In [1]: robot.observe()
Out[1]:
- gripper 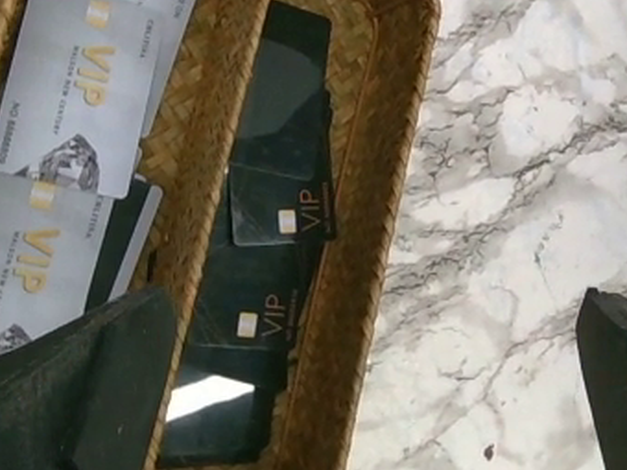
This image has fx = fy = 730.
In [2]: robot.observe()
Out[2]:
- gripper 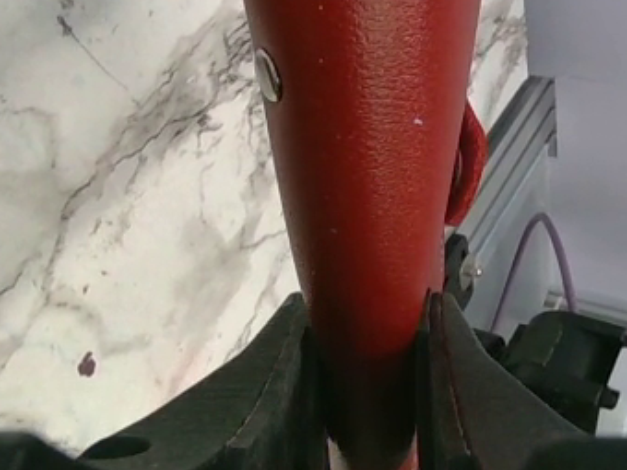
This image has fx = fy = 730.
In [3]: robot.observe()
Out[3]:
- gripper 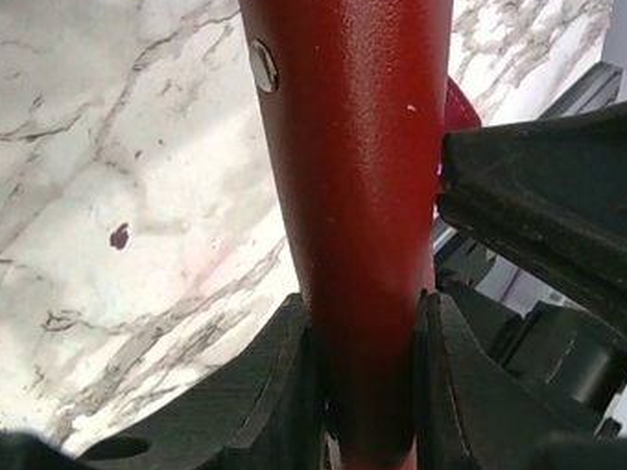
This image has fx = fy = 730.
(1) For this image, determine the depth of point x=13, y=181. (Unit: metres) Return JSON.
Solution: {"estimate_m": 0.213}
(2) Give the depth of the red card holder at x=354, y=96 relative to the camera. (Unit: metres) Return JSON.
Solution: {"estimate_m": 0.087}
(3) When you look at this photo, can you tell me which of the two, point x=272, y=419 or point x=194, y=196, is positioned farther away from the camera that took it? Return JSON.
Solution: {"estimate": "point x=194, y=196"}
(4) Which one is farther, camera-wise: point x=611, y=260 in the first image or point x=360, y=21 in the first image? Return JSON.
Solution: {"estimate": "point x=611, y=260 in the first image"}
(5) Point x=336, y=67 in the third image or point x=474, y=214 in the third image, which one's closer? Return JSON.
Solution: {"estimate": "point x=336, y=67 in the third image"}
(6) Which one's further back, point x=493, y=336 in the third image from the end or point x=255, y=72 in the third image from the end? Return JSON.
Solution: {"estimate": "point x=493, y=336 in the third image from the end"}
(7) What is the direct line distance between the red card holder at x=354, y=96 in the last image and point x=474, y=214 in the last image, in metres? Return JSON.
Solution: {"estimate_m": 0.063}
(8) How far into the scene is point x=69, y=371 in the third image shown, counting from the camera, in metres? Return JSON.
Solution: {"estimate_m": 0.265}
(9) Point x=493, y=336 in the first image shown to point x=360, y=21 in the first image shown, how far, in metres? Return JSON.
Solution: {"estimate_m": 0.199}
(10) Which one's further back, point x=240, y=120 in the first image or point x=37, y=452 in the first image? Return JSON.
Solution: {"estimate": "point x=240, y=120 in the first image"}
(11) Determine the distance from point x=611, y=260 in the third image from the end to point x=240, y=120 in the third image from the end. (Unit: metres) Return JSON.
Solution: {"estimate_m": 0.276}
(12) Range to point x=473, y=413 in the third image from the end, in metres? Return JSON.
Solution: {"estimate_m": 0.423}
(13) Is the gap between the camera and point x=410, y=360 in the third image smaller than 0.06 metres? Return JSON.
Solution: {"estimate": false}
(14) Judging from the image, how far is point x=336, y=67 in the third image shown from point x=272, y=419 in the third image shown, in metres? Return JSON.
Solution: {"estimate_m": 0.043}
